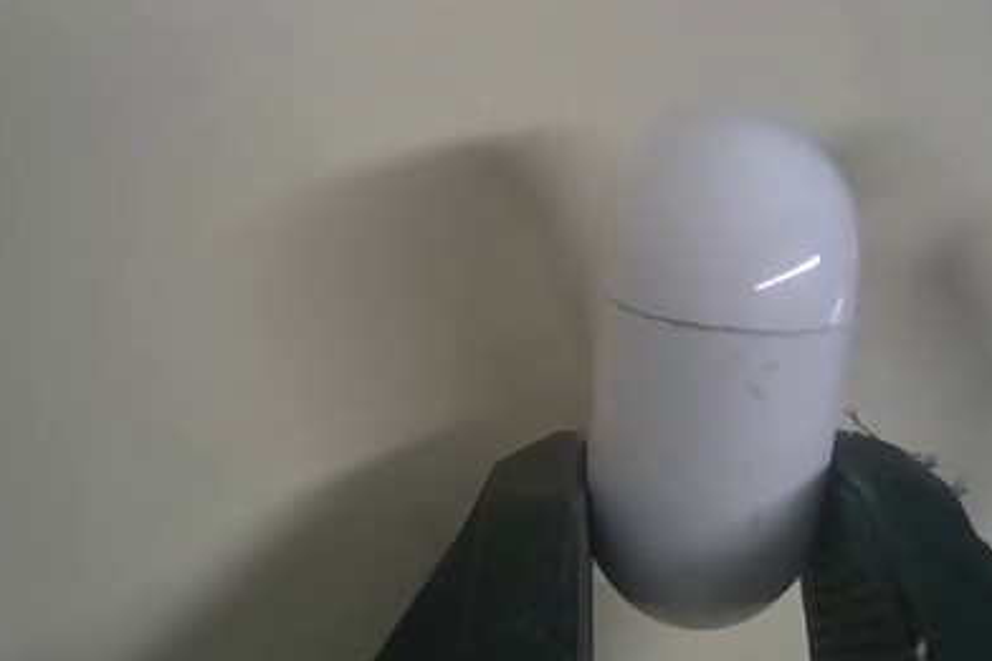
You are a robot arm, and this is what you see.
In this image, is the white earbud case narrower than 0.9 centimetres?
[A] No [B] Yes
-> A
Measure the white earbud case for me, longest side.
[A] 11.5 centimetres [B] 4.3 centimetres [C] 7.0 centimetres [D] 2.6 centimetres
-> B
What depth does the camera see the white earbud case at?
[A] 11.8 centimetres [B] 4.9 centimetres [C] 3.1 centimetres [D] 7.6 centimetres
-> D
